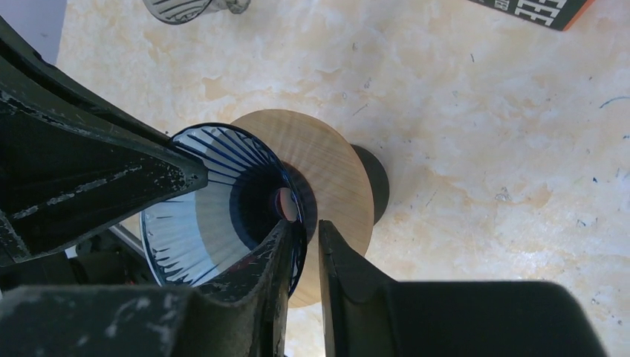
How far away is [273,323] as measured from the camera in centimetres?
7.6

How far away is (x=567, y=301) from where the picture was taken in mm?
33

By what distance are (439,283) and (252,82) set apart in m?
0.359

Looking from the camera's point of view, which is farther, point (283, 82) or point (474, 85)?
point (283, 82)

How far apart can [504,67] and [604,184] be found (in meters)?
0.116

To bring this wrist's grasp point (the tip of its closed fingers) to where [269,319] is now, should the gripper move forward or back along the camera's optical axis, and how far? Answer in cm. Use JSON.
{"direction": "back", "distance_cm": 7.8}

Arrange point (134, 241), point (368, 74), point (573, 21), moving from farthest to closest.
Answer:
point (134, 241) → point (368, 74) → point (573, 21)

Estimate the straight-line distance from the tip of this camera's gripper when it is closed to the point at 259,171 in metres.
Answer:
0.054

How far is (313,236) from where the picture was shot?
0.597 ft

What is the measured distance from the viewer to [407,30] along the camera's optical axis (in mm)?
289

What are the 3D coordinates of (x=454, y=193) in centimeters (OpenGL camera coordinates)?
(12.3, -1.1, -28.3)

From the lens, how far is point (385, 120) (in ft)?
0.993

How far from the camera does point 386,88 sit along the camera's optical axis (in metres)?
0.300

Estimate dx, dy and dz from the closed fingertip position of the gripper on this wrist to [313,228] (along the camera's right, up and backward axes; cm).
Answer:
(0.3, -0.6, -3.0)

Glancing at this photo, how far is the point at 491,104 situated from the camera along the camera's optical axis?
0.872 feet

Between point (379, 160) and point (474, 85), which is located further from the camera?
point (379, 160)

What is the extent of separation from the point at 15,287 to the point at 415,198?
1.390 feet

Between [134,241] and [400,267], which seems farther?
[134,241]

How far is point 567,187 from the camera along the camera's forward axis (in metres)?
0.248

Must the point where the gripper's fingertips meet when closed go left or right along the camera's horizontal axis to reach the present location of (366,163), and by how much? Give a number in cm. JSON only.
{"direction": "right", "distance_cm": 5.2}

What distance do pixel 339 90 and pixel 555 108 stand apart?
181 mm

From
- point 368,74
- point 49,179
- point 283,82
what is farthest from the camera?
point 283,82

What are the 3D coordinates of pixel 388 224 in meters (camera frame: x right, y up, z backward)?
(0.071, -0.042, -0.309)

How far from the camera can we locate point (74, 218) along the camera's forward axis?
0.137 metres

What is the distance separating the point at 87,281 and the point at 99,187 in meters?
0.358

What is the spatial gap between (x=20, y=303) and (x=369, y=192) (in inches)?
5.86

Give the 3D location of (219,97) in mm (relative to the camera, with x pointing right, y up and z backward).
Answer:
(-114, 100, -382)
